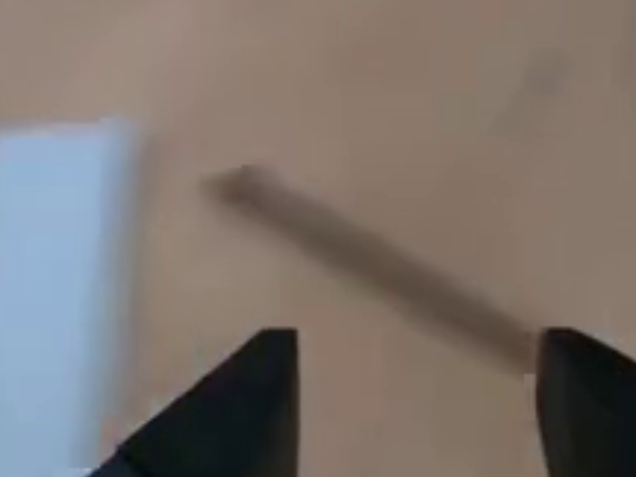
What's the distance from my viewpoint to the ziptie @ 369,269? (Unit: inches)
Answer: 9.9 inches
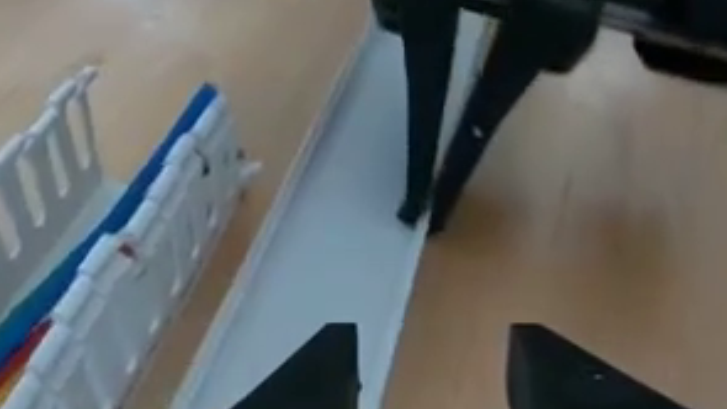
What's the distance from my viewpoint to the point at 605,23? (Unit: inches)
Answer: 10.4 inches
